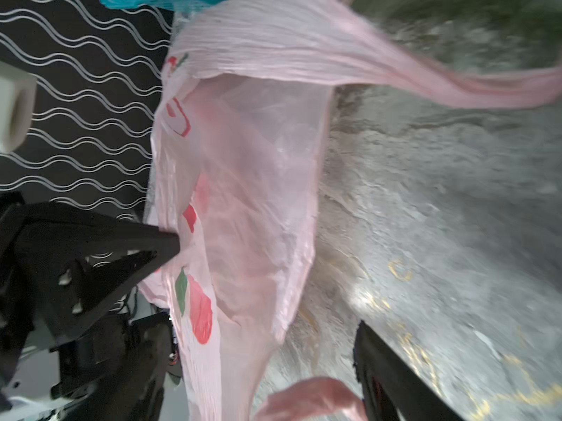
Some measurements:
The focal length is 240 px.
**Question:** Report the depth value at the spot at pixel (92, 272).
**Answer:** Roughly 0.152 m

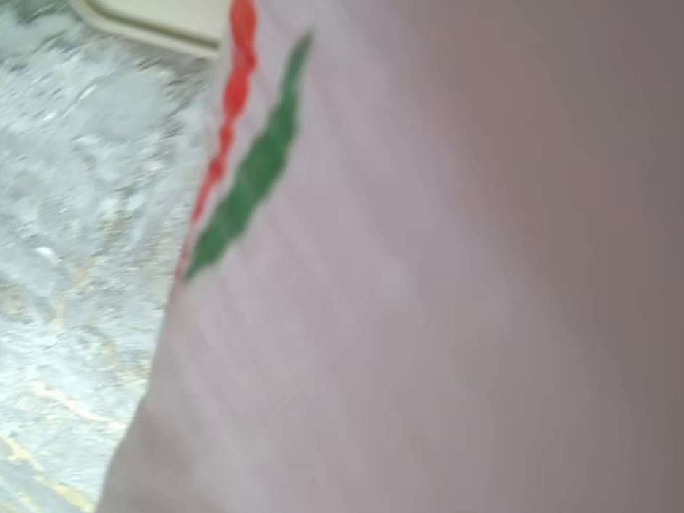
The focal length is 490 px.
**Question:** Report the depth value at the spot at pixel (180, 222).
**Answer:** Roughly 0.283 m

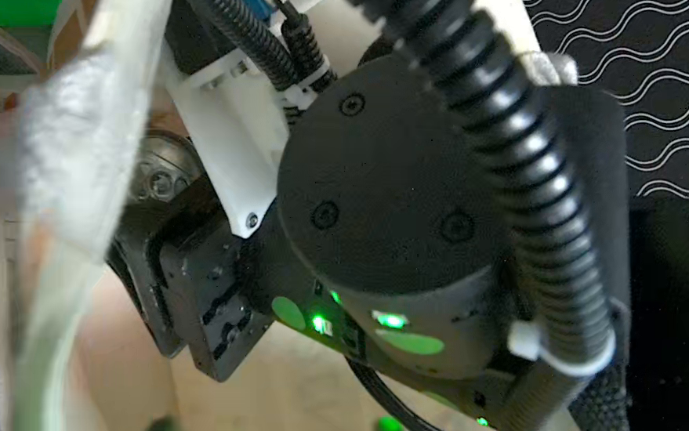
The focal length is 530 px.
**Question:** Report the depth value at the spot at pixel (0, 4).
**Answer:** Roughly 0.232 m

